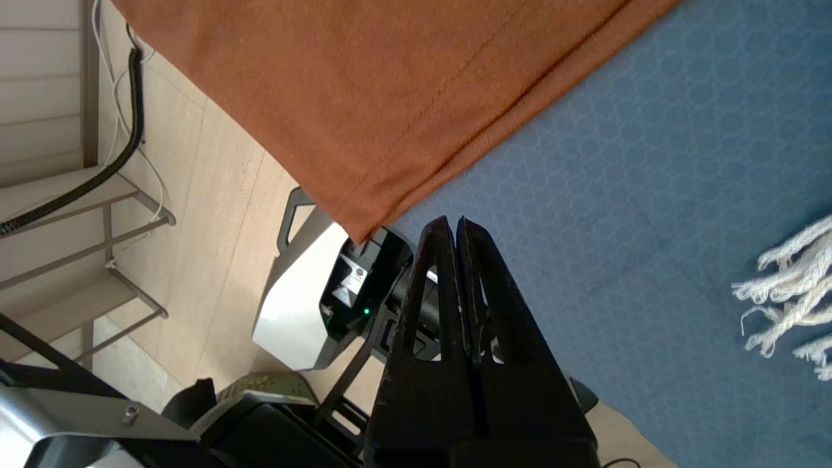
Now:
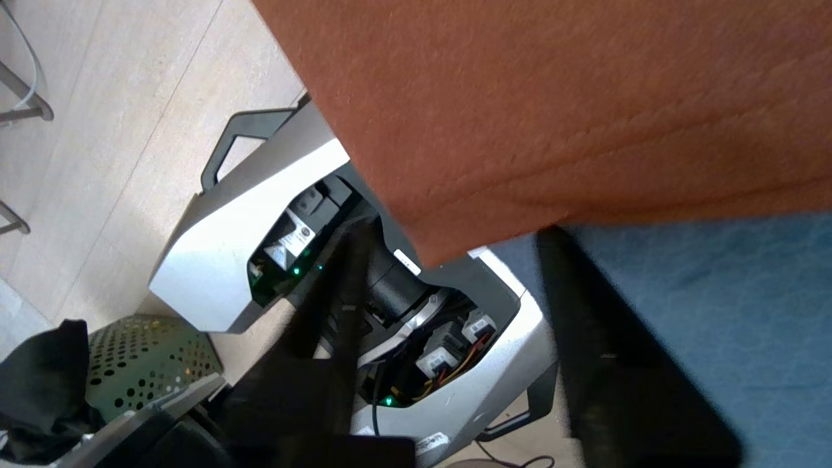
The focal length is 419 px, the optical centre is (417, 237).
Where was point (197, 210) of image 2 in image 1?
[277, 269]
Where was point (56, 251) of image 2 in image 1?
[187, 329]
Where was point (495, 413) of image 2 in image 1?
hidden
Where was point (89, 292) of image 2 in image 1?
[214, 359]
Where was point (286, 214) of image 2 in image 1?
[341, 258]
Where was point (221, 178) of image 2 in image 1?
[290, 240]
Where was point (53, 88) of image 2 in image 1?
[174, 200]
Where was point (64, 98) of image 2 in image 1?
[181, 206]
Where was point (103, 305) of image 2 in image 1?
[225, 369]
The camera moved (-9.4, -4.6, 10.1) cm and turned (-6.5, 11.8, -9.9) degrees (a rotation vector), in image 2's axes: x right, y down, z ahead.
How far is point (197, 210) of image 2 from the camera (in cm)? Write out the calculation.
Same point in image 1: (277, 269)
Lens distortion: small
With the camera's turn undone = (277, 269) rotated by (6.5, -11.8, 9.9) degrees = (173, 187)
Parallax in x = 173 − 197 = -24 px
Pixels from centre = 173 − 417 = -244 px
Depth = (focal length × move right − pixels from centre × move ahead) ÷ parallax = (419 × (-9.4) − (-244) × 10.1) ÷ (-24) = (-3938.6 − (-2464.4)) ÷ (-24) = -1474.2 ÷ (-24) = 61.4 cm
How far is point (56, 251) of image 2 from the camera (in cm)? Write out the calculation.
Same point in image 1: (187, 329)
Lens distortion: small
With the camera's turn undone = (187, 329) rotated by (6.5, -11.8, 9.9) degrees = (52, 236)
Parallax in y = 236 − 251 = -15 px
Pixels from centre = 236 − 237 = -1 px
Depth = (focal length × move down − pixels from centre × move ahead) ÷ parallax = (419 × (-4.6) − (-1) × 10.1) ÷ (-15) = (-1927.4 − (-10.1)) ÷ (-15) = -1917.3 ÷ (-15) = 127.8 cm
